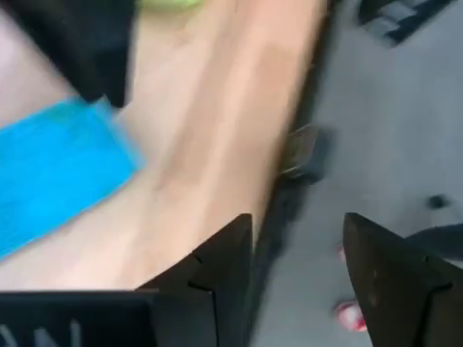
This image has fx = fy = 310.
Along the approach direction, how far is the blue towel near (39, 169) past the fingertips? around 5.1 inches
how much do we shift the wrist sideways to center the fingers on the blue towel 7.4 inches to the left
